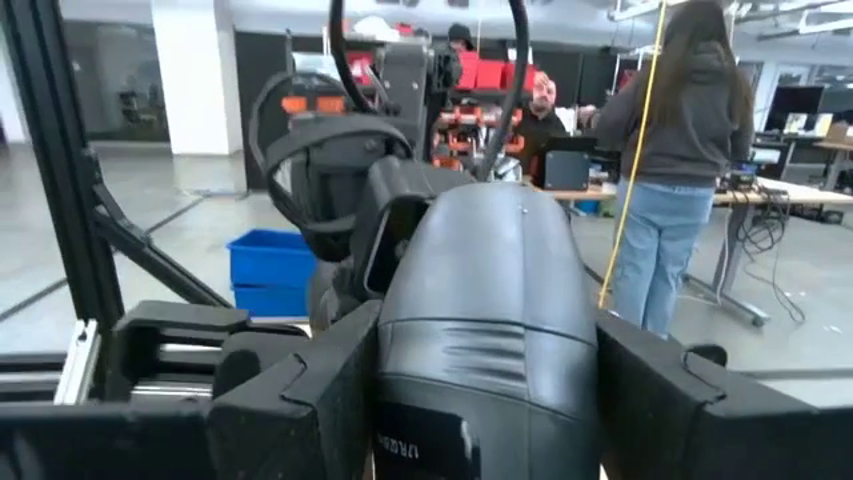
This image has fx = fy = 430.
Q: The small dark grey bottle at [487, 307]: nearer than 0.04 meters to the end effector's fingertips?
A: yes
